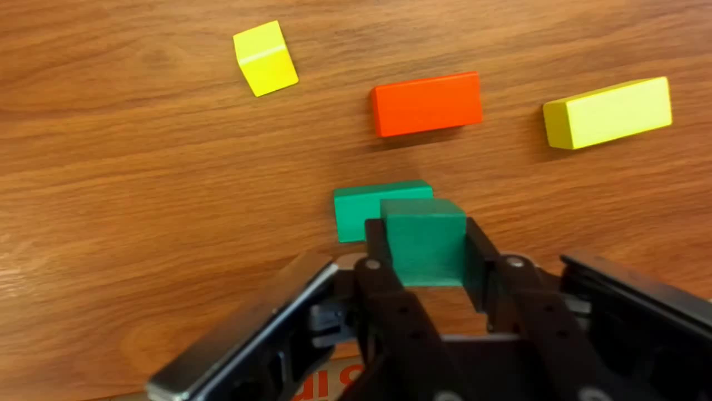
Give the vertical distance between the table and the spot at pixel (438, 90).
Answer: 31 mm
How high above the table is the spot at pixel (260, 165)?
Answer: 0 mm
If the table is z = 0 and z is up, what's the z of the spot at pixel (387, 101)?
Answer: 30 mm
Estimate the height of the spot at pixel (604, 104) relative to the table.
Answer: 30 mm
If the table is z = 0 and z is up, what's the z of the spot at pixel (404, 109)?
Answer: 30 mm
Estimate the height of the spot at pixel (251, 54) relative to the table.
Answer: 19 mm
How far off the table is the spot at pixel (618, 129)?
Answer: 30 mm
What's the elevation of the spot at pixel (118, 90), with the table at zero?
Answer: 0 mm
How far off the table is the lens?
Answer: 270 mm
